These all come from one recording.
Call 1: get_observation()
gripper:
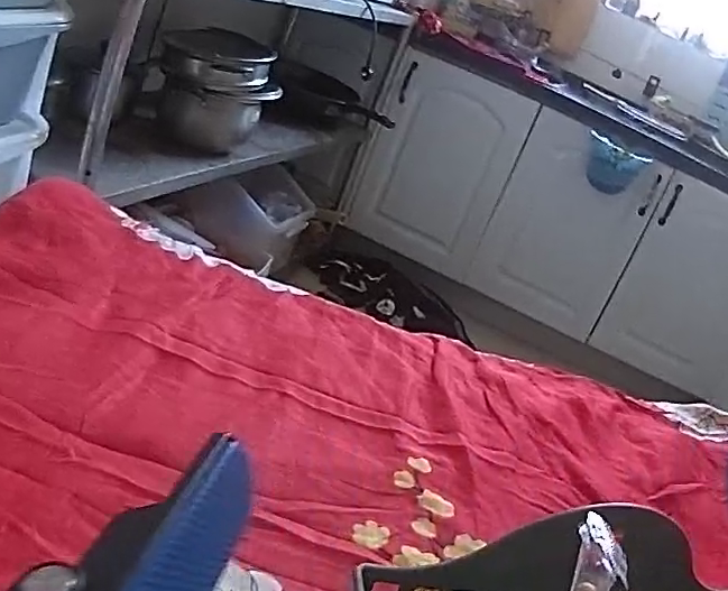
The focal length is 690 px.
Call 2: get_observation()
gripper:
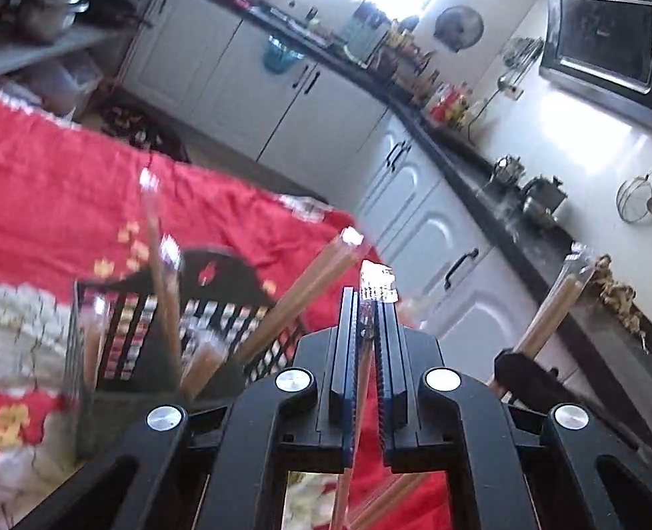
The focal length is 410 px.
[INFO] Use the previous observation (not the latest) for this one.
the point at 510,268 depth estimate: 6.6 feet.
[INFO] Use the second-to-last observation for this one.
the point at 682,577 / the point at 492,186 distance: 5.8 feet.
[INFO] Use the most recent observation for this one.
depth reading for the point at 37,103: 3.1 feet.
